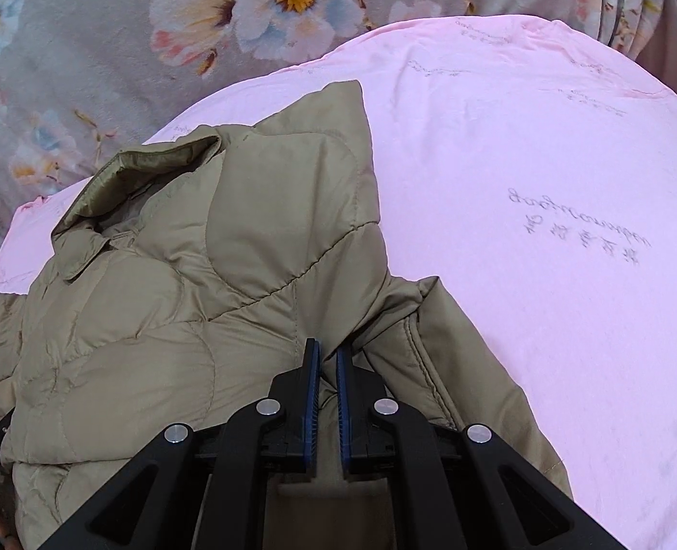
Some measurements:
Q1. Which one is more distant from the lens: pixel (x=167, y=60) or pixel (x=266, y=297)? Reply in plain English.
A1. Of pixel (x=167, y=60) and pixel (x=266, y=297), the one sitting further away is pixel (x=167, y=60).

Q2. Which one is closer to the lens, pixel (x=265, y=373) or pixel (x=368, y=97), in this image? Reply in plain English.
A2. Of pixel (x=265, y=373) and pixel (x=368, y=97), the one in front from the camera's view is pixel (x=265, y=373).

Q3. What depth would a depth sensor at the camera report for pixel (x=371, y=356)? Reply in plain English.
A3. The depth of pixel (x=371, y=356) is 10.5 centimeters.

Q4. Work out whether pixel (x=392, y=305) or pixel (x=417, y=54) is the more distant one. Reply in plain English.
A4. In terms of distance to the camera, between pixel (x=392, y=305) and pixel (x=417, y=54) the larger belongs to pixel (x=417, y=54).

